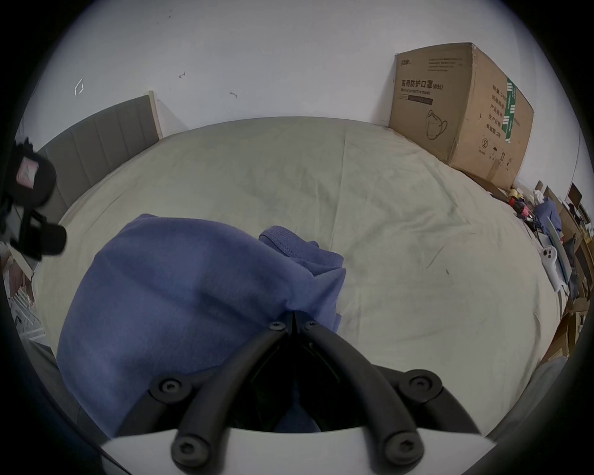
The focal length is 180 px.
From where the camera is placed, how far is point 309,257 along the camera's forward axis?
13.7 centimetres

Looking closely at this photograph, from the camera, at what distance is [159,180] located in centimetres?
29.0

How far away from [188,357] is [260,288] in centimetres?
6.7

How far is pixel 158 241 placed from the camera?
0.343 feet

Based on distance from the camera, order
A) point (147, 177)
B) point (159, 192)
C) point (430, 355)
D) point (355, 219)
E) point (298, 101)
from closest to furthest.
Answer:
point (430, 355) < point (355, 219) < point (159, 192) < point (147, 177) < point (298, 101)

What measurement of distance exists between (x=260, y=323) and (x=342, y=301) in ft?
0.21

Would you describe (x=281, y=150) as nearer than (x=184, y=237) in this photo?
No

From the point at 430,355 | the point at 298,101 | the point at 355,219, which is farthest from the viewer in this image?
the point at 298,101

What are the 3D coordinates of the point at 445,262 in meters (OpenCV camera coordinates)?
(0.164, 0.027, 0.149)

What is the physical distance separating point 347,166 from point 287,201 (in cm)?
16.2

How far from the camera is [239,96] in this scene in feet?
2.50

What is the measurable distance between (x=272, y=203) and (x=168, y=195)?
191 millimetres

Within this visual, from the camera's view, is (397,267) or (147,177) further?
(147,177)

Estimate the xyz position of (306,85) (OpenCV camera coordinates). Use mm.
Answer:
(51, -833, 724)

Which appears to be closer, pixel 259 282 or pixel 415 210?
pixel 259 282

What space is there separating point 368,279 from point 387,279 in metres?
0.02

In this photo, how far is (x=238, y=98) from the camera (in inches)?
30.33

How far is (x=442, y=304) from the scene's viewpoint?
0.12 metres

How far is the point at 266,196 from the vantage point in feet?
0.74

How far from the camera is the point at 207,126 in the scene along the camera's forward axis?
783 millimetres

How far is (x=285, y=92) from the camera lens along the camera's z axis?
75.8 cm

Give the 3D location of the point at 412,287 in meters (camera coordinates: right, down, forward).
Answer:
(0.104, 0.044, 0.133)

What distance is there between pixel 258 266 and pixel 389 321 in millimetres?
106
